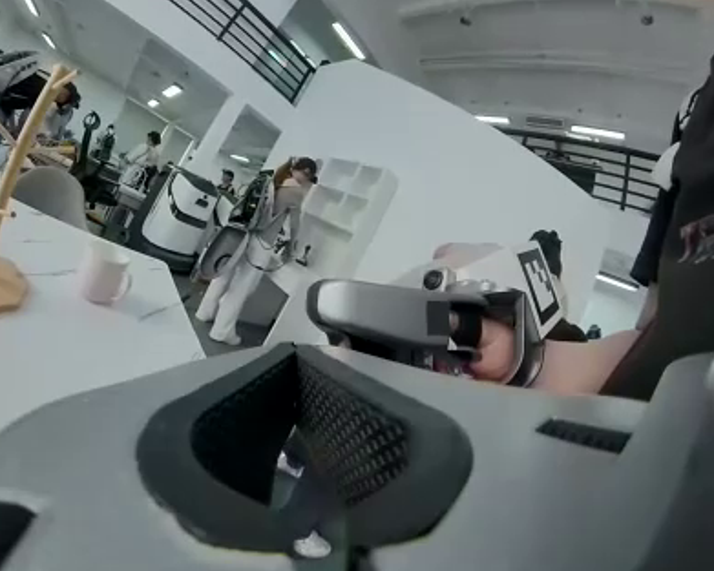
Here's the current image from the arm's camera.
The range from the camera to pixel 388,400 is eight centimetres.
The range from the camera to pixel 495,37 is three hundred sixty-five centimetres.
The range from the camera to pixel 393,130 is two hundred fifty-six centimetres.
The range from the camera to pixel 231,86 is two hundred seventy-eight centimetres.
